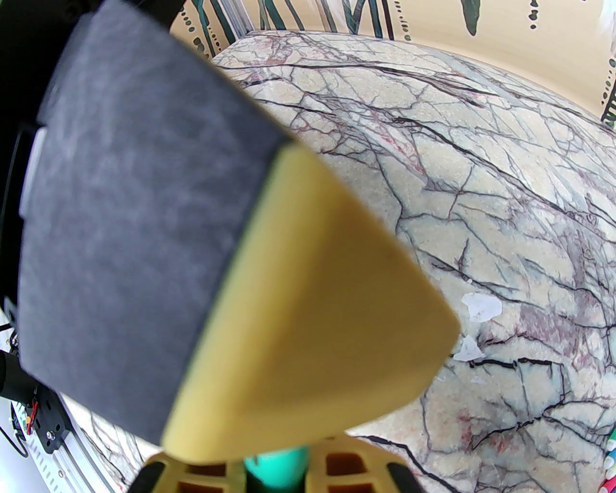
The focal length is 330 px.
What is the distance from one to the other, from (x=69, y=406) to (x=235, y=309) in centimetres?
38.9

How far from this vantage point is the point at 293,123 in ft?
1.227

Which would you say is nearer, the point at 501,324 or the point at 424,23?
the point at 501,324

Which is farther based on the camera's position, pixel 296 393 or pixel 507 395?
pixel 507 395

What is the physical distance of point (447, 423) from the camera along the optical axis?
17.8cm

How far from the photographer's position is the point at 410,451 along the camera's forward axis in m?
0.177

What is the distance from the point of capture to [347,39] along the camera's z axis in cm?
45.8

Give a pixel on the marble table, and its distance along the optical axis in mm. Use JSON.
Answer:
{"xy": [481, 192], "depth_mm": 254}

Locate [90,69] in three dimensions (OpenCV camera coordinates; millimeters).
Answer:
(-19, -18, 24)

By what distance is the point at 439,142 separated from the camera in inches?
11.65

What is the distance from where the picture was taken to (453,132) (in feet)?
0.974

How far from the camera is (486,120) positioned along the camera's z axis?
29.1cm

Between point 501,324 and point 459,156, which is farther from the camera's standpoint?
point 459,156

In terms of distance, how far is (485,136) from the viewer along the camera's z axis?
282 mm

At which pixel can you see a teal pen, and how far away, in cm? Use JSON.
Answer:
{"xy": [276, 464], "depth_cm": 5.5}

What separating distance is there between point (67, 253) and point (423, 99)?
411mm

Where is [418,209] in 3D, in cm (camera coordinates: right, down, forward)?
(12.6, -3.6, 26.8)

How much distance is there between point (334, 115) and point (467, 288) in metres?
0.251

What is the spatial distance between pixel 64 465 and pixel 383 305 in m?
0.413
